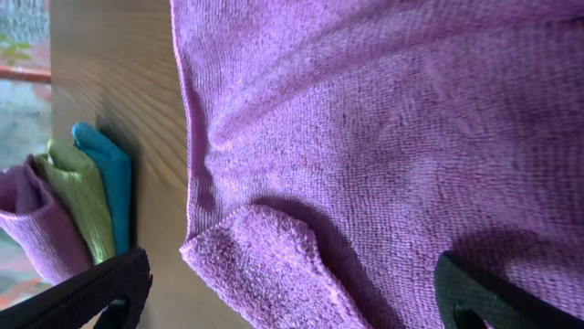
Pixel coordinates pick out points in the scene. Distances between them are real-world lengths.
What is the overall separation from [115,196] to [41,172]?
0.092m

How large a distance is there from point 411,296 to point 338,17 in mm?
112

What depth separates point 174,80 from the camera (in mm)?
233

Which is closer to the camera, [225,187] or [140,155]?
[225,187]

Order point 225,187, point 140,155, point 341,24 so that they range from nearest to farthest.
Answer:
point 341,24 < point 225,187 < point 140,155

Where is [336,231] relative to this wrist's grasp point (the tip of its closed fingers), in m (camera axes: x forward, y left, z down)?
(0.034, -0.021, -0.005)

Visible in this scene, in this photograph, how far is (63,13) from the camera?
51.5cm

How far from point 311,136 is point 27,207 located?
29.1cm

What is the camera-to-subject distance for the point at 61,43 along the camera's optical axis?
54.2cm

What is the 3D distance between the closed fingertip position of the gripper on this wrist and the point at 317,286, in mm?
44

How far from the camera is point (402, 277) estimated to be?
110 millimetres

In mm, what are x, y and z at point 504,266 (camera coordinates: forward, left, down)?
(89, -65, 31)

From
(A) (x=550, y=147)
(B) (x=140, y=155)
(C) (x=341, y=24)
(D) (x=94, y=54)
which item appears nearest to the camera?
(A) (x=550, y=147)

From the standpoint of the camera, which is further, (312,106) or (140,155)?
(140,155)

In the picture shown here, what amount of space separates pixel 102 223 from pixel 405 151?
0.300 metres

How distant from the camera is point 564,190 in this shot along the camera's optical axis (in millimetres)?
79

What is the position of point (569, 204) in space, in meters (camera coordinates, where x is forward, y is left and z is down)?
(0.079, -0.075, 0.011)

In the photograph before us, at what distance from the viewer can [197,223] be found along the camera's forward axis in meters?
0.196

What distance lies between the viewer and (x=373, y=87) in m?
0.115

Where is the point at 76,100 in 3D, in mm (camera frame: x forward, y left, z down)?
(484, 352, -103)

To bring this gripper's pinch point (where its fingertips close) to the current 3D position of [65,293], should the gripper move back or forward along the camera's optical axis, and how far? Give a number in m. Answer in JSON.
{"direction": "back", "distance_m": 0.032}

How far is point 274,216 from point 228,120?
66 millimetres

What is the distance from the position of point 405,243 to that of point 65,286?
0.336 feet

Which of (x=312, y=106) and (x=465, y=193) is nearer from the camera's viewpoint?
(x=465, y=193)

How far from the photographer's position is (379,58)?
0.113 metres

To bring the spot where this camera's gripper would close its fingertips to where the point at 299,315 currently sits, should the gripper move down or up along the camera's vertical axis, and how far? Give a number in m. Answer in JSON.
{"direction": "down", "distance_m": 0.038}

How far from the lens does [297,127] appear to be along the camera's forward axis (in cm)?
14.1
